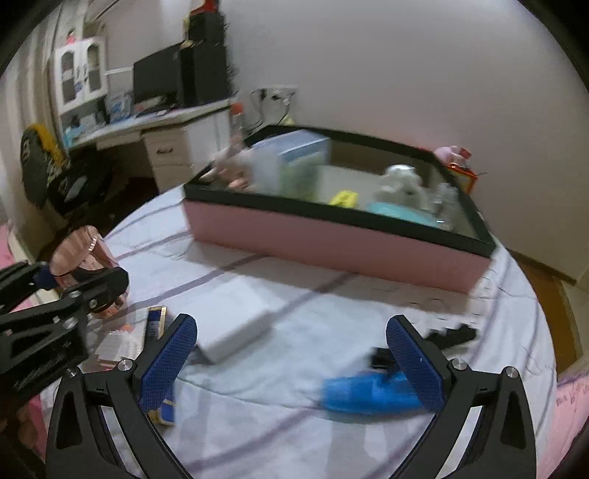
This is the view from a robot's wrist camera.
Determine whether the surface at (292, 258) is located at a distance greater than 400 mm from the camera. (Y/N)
N

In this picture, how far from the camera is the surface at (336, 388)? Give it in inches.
4.1 in

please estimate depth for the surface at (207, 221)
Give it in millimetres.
186 mm

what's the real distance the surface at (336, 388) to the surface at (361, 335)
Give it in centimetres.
4.6 cm

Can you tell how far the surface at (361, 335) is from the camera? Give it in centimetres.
14.1 cm

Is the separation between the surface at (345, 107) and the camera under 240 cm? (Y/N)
Y

